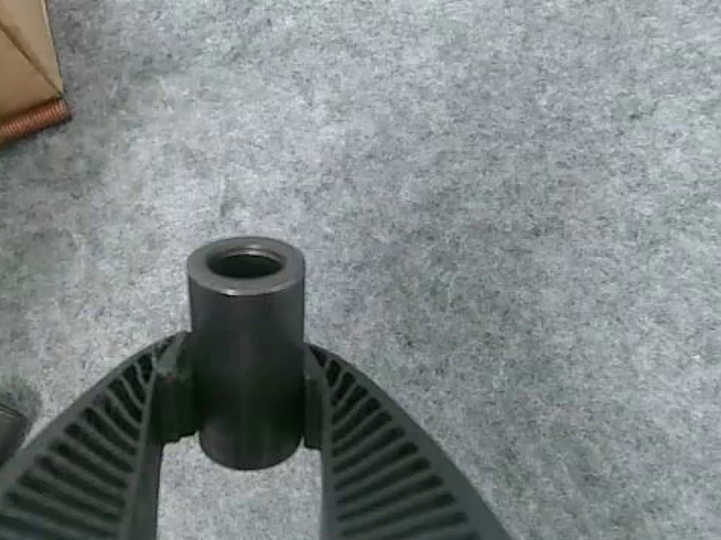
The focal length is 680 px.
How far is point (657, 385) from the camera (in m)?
0.207
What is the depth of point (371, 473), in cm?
9.4
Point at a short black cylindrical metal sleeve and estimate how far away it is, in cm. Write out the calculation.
Location: (259, 435)
Endpoints: (189, 353), (303, 353)
Apparent size = 303 − 189 = 114 px
True size ≈ 1.9 cm
Depth = focal length × true size ÷ apparent size = 680 × 1.9 ÷ 114 = 11.3 cm
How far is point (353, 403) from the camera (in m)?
0.111
